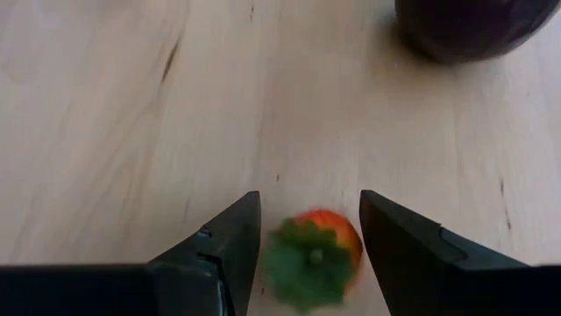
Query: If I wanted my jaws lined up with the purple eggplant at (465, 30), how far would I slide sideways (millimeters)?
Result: Right: 71 millimeters.
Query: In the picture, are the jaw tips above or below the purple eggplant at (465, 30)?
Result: Below.
